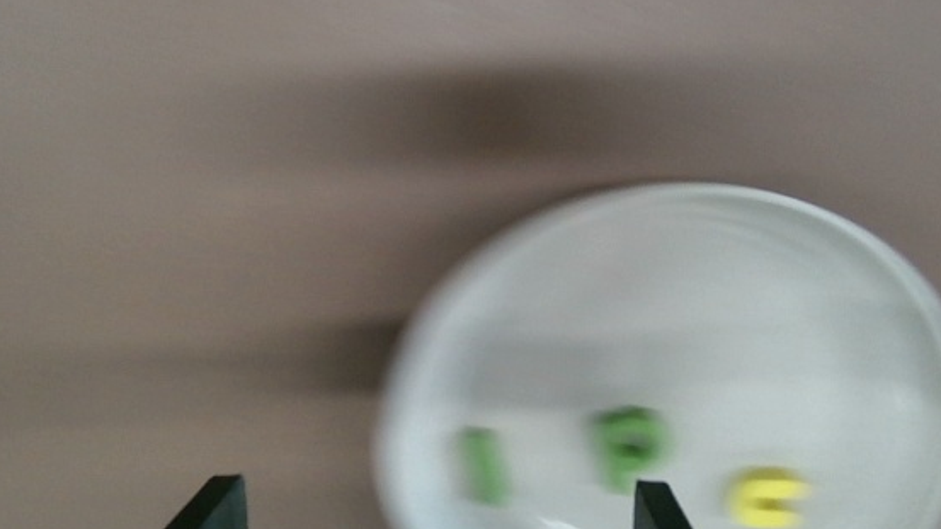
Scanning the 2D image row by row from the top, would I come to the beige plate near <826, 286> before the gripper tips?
yes
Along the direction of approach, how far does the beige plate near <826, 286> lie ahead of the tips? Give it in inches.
about 2.4 in
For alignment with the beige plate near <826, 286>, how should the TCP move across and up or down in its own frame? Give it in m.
right: 0.125 m, up: 0.042 m
